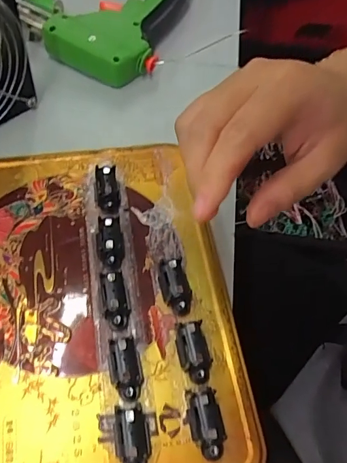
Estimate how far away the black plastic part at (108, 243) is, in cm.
26.5
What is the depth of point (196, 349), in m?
0.229
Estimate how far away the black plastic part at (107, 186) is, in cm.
28.6
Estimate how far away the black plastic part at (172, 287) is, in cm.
25.2
